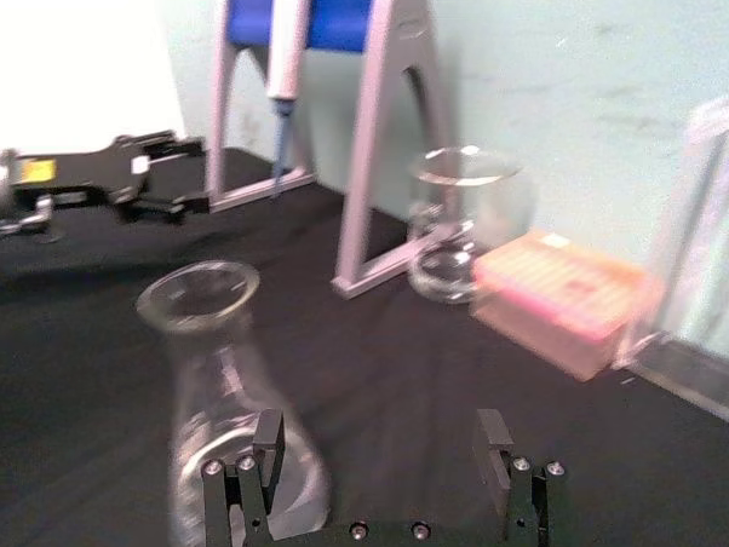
In terms of distance from the camera, by what margin does the surface at (x=515, y=97) exceed the surface at (x=693, y=370)?
71 millimeters
Estimate how far the surface at (x=705, y=449) lies from the surface at (x=677, y=489) in the physical scene.
41 millimeters
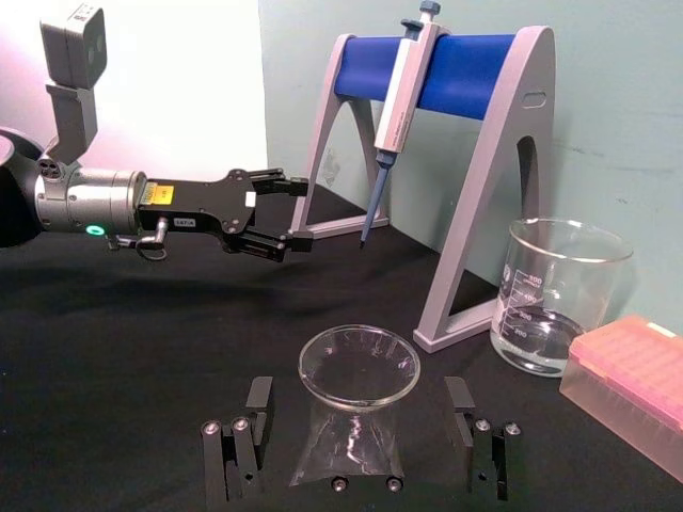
In terms of distance from the camera, by what margin does the surface at (x=254, y=110) exceed the surface at (x=440, y=436)?
753 millimeters
Estimate how far the surface at (x=278, y=98) lies from the surface at (x=225, y=443) in the physical scene.
954 millimeters
